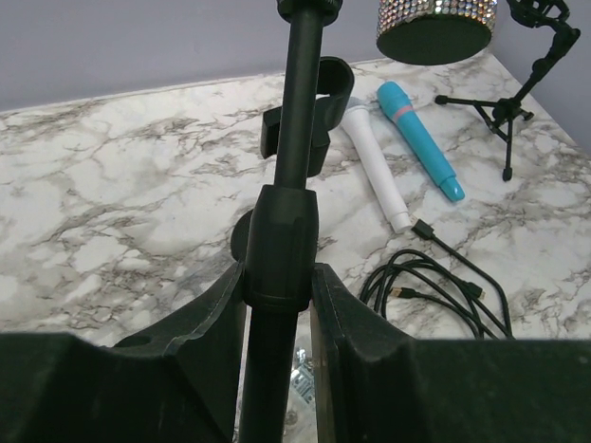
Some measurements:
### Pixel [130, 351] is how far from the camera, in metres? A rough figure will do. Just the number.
0.07

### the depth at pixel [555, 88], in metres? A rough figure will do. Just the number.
0.75

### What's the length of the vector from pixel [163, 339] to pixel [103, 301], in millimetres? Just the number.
386

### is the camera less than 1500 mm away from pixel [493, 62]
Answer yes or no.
Yes

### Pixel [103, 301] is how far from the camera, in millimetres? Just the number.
408

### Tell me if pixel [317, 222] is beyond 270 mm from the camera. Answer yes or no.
No

